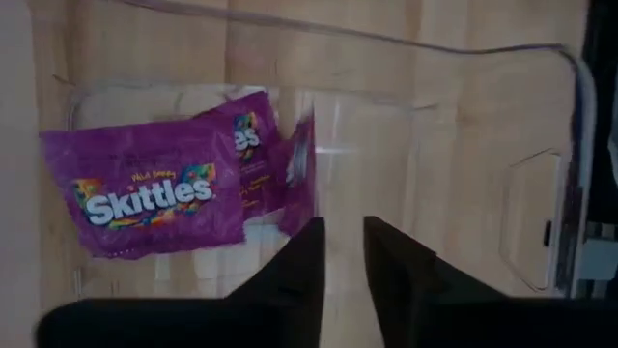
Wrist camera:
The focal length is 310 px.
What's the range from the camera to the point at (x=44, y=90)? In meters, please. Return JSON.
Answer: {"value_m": 0.157}
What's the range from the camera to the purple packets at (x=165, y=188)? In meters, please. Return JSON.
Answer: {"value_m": 0.153}
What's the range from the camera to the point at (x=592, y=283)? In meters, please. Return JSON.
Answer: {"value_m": 0.323}
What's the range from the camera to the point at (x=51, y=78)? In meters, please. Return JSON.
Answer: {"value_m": 0.157}
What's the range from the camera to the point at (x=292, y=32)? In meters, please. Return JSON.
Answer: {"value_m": 0.199}
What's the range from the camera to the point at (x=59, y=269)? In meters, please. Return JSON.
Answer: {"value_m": 0.166}
